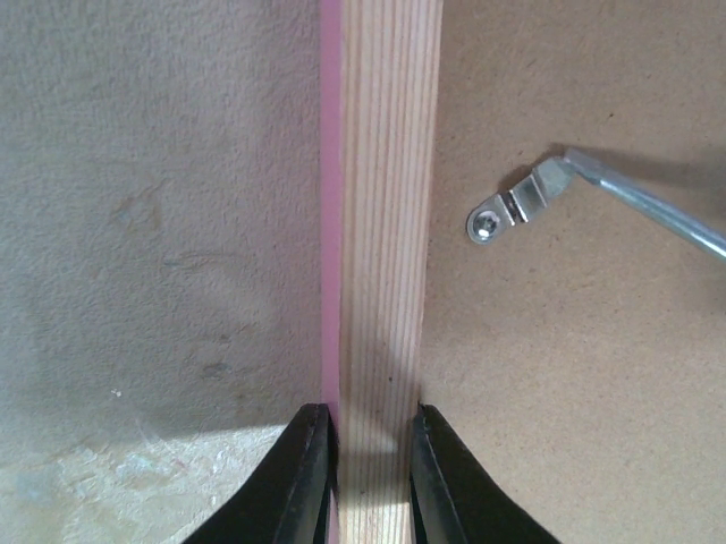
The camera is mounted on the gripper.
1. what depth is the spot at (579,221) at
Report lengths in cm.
9.4
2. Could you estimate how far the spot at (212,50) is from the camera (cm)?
7.4
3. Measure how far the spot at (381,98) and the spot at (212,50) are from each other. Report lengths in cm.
3.2
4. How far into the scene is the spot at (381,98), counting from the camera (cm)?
6.4
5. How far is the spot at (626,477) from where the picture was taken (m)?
0.122
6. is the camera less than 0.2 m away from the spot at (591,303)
Yes.
